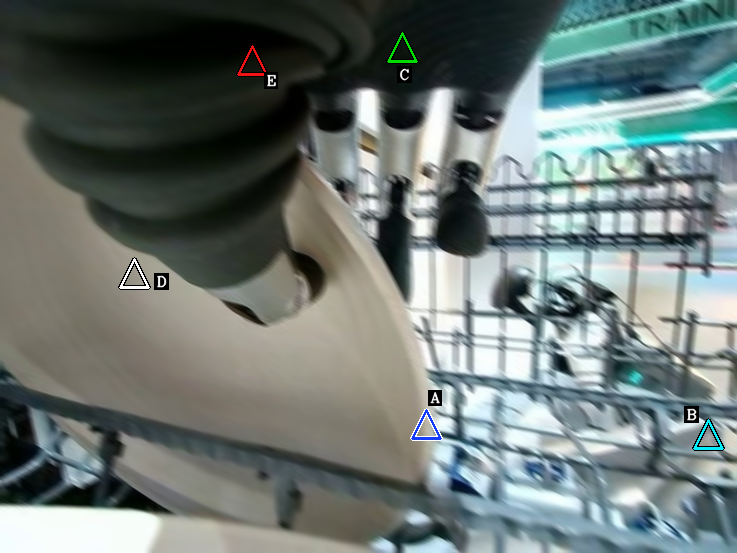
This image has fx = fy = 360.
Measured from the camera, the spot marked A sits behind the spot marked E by eight centimetres.
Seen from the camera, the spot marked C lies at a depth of six centimetres.
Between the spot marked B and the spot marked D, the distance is twenty-nine centimetres.
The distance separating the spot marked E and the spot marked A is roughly twelve centimetres.
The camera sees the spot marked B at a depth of nineteen centimetres.
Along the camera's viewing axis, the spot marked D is fifteen centimetres out.
